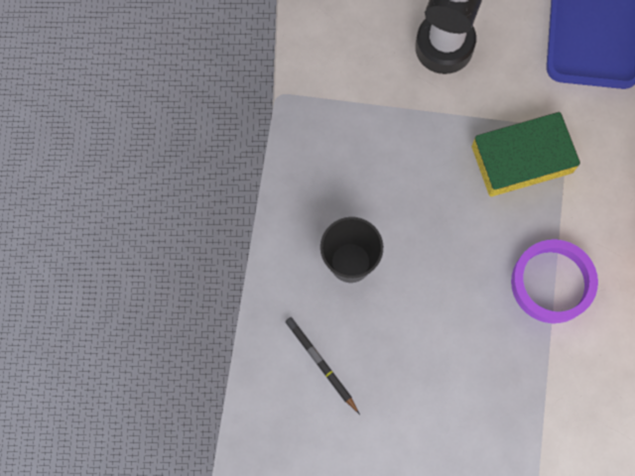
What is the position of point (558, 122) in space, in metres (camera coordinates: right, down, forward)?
(0.288, -0.138, 1.142)

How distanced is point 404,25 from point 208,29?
0.948 m

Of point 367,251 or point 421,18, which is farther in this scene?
point 421,18

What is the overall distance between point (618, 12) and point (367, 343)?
1.742 feet

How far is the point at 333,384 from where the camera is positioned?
109.4cm

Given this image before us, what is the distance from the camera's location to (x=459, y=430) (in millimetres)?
1087

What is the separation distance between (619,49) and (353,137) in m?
0.353

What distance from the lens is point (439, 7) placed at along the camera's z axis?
1053 millimetres

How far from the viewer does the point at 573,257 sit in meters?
1.122

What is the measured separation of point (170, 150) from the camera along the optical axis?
79.05 inches

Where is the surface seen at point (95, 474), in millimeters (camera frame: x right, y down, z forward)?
(-433, 463, 1842)

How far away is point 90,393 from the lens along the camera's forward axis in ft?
6.175

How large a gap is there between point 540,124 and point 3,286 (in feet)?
4.058

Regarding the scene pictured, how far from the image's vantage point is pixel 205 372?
74.35 inches

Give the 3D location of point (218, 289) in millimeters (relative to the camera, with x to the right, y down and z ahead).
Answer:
(-202, 104, 1931)

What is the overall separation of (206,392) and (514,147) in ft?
3.167

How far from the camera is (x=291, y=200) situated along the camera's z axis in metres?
1.159

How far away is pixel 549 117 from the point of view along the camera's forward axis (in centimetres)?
114.4

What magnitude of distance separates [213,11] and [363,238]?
113.2 cm
